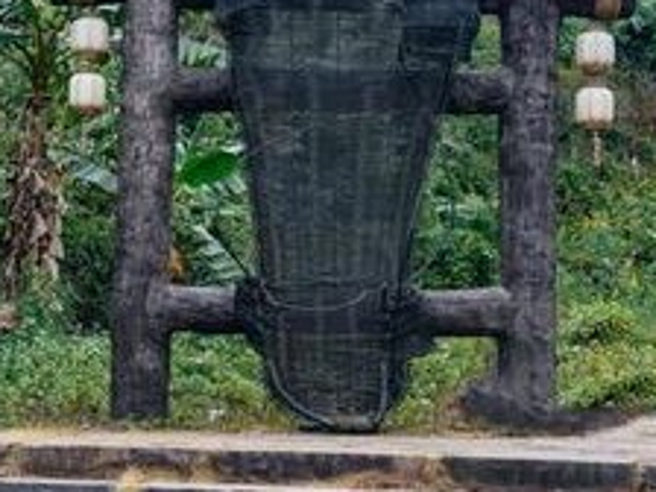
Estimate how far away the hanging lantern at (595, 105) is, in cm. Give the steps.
Opposite edges: (594, 86), (594, 130)
True size ~ 18.1 cm
Size in pixels = 130 - 86 = 44 px
Focal length ~ 1990 px
Depth = focal length * true size / size in pixels = 1990 * 18.1 / 44 = 818.6 cm
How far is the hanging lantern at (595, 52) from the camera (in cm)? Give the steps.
Opposite edges: (595, 30), (595, 74)
True size ~ 18.5 cm
Size in pixels = 74 - 30 = 44 px
Depth = focal length * true size / size in pixels = 1990 * 18.5 / 44 = 836.7 cm
